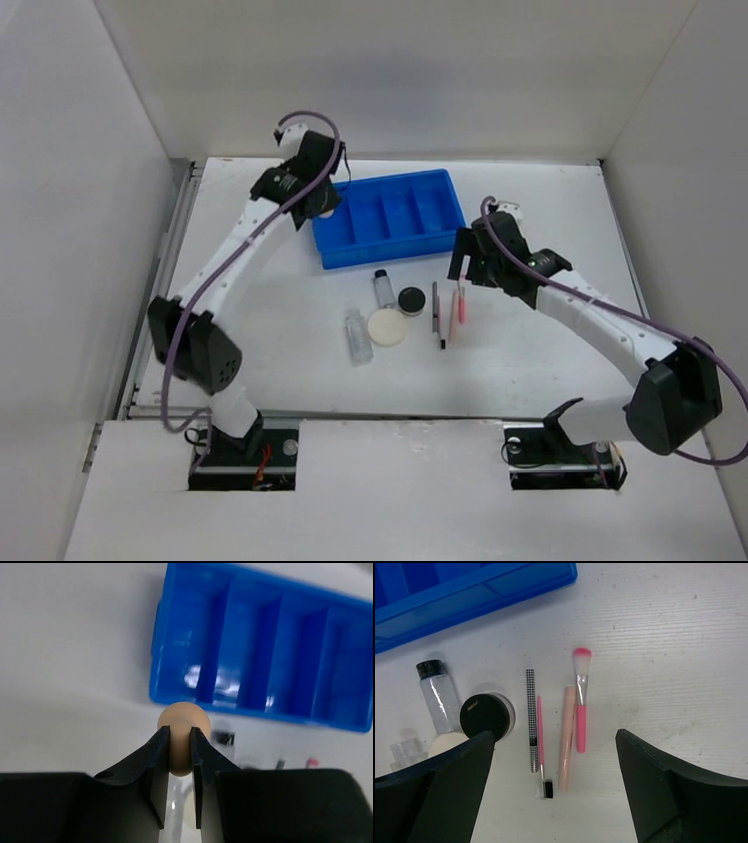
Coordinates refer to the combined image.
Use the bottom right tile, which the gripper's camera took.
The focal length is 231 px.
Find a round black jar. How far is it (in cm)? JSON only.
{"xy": [486, 716], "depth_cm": 27.2}
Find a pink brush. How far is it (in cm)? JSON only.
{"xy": [581, 709], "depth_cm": 27.1}
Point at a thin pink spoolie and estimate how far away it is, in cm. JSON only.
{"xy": [540, 744], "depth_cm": 28.9}
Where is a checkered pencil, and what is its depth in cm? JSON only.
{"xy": [530, 720], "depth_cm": 28.3}
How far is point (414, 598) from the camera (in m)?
0.206
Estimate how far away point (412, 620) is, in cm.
24.8
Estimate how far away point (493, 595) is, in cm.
24.1
